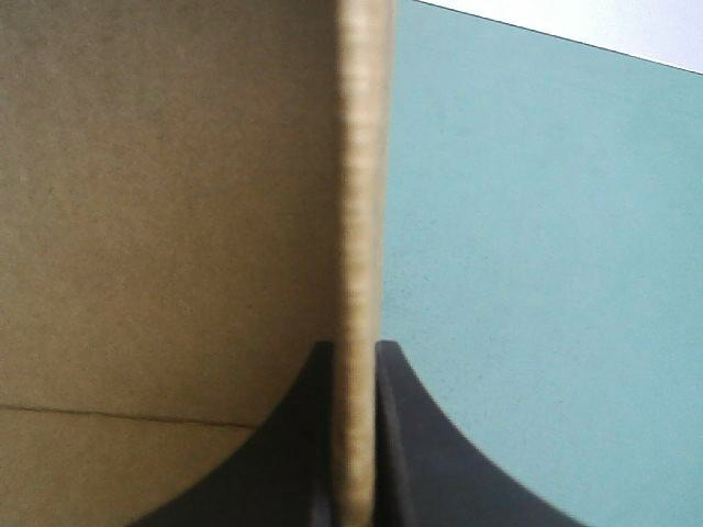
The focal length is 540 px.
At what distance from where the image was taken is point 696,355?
1.488 feet

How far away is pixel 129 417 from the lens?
0.572ft

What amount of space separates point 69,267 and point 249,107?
0.239 ft

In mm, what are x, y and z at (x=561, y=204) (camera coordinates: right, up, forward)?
(189, 30, 487)

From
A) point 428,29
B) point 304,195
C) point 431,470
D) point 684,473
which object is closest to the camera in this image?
point 431,470

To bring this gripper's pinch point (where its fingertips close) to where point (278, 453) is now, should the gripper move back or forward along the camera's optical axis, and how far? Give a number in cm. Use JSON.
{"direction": "back", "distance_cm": 4.7}

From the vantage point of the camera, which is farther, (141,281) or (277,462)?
(141,281)

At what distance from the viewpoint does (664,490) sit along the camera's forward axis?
16.29 inches

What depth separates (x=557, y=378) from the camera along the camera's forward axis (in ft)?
1.423

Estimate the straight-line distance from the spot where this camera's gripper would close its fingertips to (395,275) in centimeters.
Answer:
32.7

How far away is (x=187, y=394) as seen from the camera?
17.0 centimetres

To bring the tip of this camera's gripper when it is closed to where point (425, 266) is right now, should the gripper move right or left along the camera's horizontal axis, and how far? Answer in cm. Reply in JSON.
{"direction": "right", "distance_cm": 6.2}

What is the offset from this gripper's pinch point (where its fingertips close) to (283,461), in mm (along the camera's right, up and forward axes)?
(-10, 2, -49)

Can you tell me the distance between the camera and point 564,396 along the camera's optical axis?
1.409ft

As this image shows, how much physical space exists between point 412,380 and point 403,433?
1.9cm

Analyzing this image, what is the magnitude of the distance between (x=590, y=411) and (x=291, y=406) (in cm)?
40.6

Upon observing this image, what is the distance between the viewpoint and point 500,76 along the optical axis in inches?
20.71

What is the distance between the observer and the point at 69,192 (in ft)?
0.514

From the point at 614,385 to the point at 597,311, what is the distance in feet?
0.198

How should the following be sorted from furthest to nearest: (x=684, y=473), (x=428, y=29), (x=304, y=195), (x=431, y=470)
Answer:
1. (x=428, y=29)
2. (x=684, y=473)
3. (x=304, y=195)
4. (x=431, y=470)

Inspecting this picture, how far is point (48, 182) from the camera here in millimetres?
157

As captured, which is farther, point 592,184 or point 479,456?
point 592,184

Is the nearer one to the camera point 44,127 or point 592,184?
point 44,127

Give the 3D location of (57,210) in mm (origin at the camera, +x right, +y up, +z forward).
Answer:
(-85, 8, 158)

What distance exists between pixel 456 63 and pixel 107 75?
431 mm

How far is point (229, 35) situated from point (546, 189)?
405 mm

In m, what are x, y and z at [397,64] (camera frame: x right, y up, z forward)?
(0.044, 0.165, 0.517)
